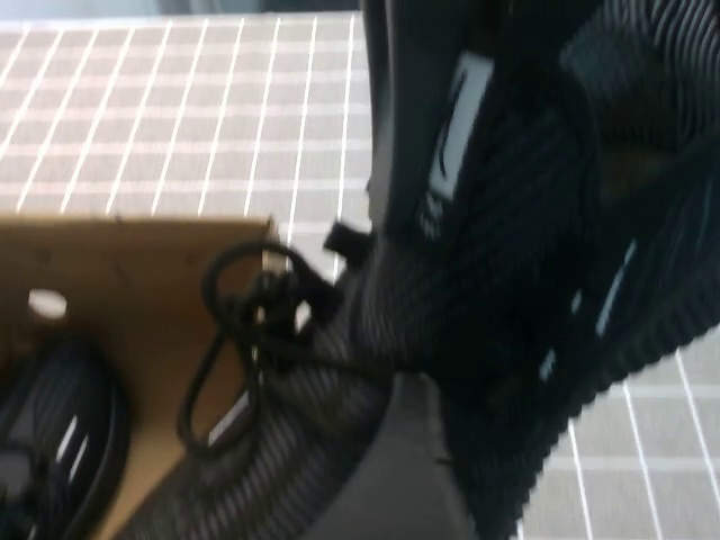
The box @ (136, 259) from pixel (196, 131), distance in metres?
Answer: Looks like 0.26 m.
Pixel (415, 366) from pixel (673, 135), distance in metres?
Answer: Looks like 0.08 m.
Pixel (606, 25) from pixel (284, 36), distance in metres?
Answer: Looks like 0.60 m.
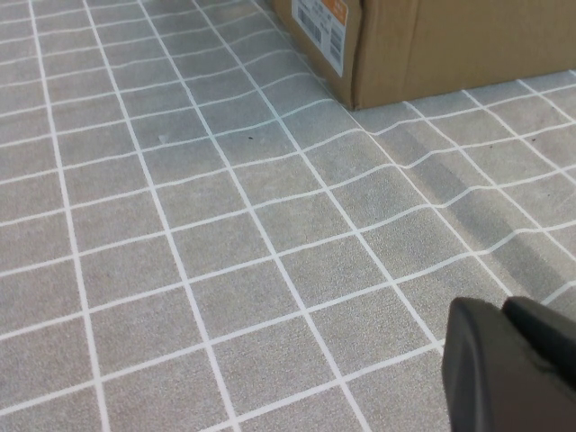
The box @ (423, 46) from pixel (348, 235), distance in metres?
Answer: Looks like 0.15 m.
Pixel (91, 368) from pixel (27, 238), distance in metres?
Answer: Looks like 0.09 m.
Pixel (485, 116) from pixel (463, 142), distance in metres?
Answer: Looks like 0.04 m.
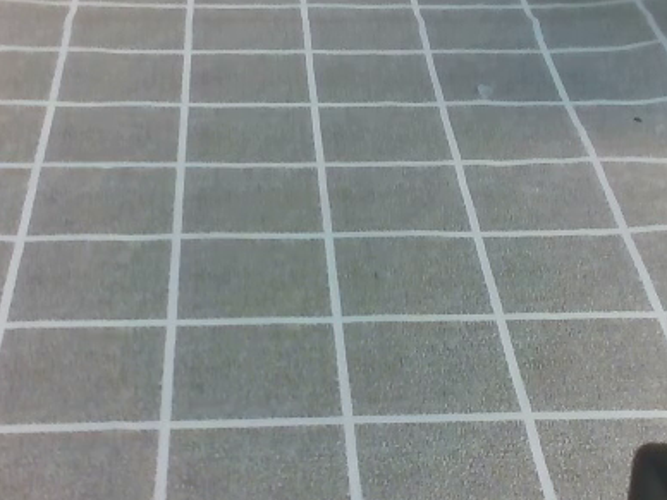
Pixel (220, 26) from pixel (428, 473), distance in metres?
Answer: Looks like 0.24 m.
Pixel (530, 380) from pixel (375, 103), distance in metres?
Answer: Looks like 0.14 m.
Pixel (81, 394) from pixel (466, 279), distance in metres?
Answer: Looks like 0.12 m.
